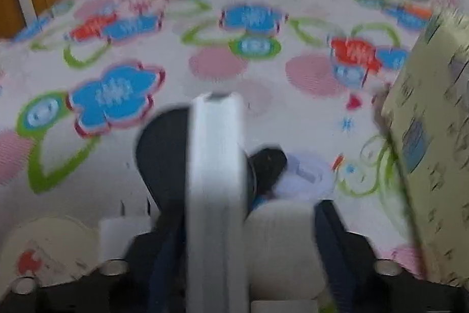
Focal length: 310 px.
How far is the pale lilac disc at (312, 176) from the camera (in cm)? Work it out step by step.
True span ~ 3.0 cm
Endpoints: (282, 174), (333, 178)
Span in the image = sqrt((333 - 282)**2 + (178 - 174)**2) = 51 px
Depth = focal length * true span / span in the image = 310 * 3.0 / 51 = 18.2 cm
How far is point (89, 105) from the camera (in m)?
0.228
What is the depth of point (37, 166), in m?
0.182
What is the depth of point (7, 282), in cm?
12.2
